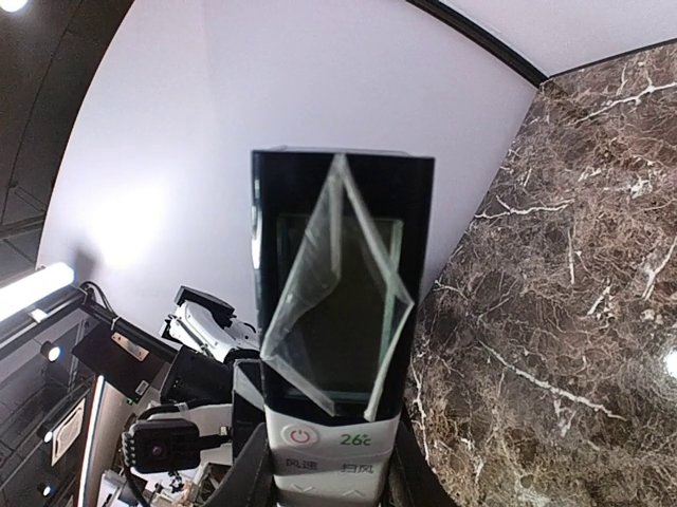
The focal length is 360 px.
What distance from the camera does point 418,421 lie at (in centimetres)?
52.9

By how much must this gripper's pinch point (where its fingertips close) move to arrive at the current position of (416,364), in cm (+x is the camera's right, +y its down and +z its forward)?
(16.3, 15.5, 54.8)

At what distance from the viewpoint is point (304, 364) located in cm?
6.9

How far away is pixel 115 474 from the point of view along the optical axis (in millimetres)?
2631

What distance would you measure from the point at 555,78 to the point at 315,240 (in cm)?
78.6

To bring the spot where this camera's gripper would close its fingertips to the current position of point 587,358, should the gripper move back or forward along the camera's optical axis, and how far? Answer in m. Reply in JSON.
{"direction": "forward", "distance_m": 0.199}

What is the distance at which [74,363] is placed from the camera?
3633 millimetres

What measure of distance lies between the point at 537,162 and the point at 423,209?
24.63 inches

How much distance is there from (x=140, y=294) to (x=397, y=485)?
0.874m

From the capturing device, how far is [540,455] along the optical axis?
28.4cm

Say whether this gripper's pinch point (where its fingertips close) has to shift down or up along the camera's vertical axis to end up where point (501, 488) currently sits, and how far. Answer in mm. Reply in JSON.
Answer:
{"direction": "down", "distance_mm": 200}

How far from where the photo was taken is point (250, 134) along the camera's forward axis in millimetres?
720

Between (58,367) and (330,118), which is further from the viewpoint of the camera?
(58,367)

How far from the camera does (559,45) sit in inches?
20.58

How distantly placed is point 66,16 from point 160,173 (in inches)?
102.77

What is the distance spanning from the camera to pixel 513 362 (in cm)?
40.1

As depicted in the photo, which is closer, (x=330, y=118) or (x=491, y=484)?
(x=491, y=484)

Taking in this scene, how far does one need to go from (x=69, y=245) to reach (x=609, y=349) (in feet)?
3.512

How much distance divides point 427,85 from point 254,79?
14.50 inches

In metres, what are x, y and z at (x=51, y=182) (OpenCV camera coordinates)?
(-2.622, -0.682, 2.692)

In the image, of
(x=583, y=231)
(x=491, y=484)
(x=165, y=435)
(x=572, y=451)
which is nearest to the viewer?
(x=165, y=435)

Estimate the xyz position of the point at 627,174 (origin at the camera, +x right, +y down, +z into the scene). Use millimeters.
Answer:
(364, -97, 330)

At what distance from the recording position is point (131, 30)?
25.48 inches

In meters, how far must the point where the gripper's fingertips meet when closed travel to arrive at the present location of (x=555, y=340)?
0.366

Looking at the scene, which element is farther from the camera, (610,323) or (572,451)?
(610,323)

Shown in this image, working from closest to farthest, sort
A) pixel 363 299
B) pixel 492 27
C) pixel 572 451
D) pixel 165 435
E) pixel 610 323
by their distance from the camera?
pixel 363 299 → pixel 165 435 → pixel 572 451 → pixel 610 323 → pixel 492 27

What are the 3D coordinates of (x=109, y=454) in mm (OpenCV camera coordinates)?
(-3126, 2865, 3976)
